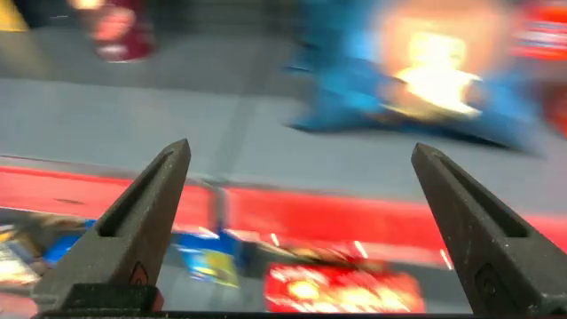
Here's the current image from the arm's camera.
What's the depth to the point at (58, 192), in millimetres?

242 millimetres

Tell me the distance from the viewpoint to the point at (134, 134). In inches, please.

10.5 inches

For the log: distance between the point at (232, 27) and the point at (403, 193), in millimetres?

344 millimetres

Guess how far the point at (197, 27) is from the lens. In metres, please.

0.430 metres

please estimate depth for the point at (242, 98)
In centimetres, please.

30.7 centimetres

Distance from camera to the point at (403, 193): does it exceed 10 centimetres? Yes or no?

yes

